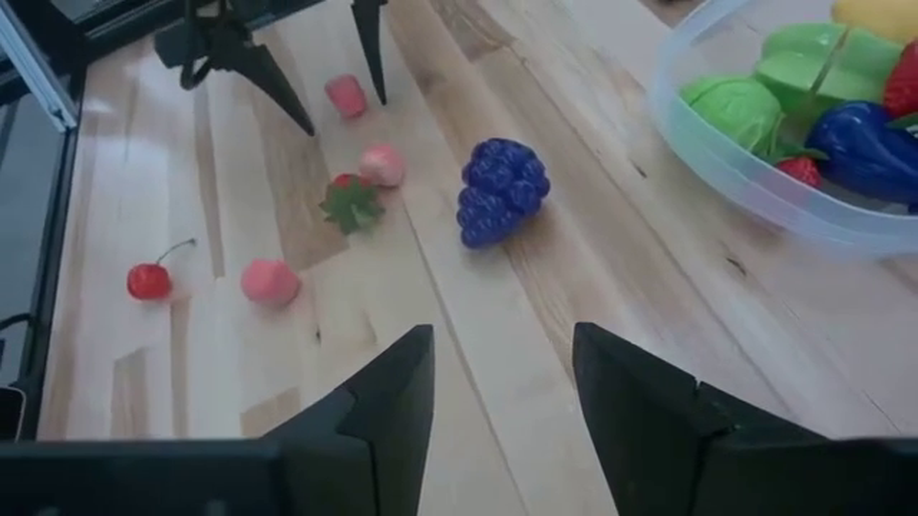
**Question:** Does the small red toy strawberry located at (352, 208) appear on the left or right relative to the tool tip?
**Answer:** Left

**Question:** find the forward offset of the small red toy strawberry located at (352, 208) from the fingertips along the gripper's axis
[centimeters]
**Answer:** 18.8 cm

